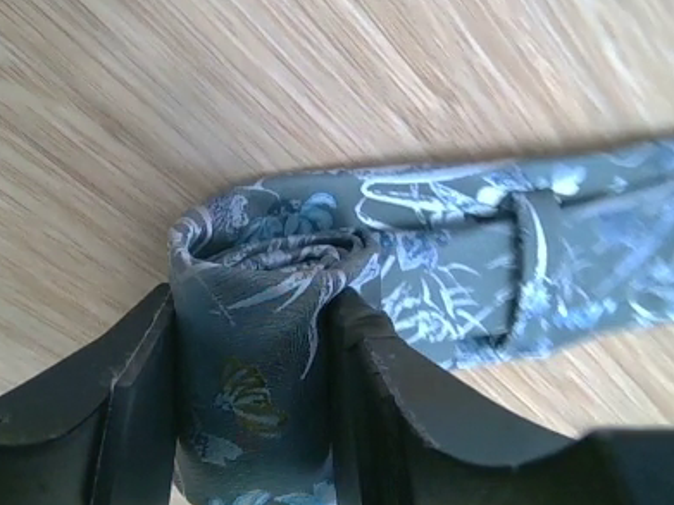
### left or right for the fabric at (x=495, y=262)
Hmm, right.

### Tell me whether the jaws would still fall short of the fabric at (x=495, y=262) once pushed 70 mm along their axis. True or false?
False.

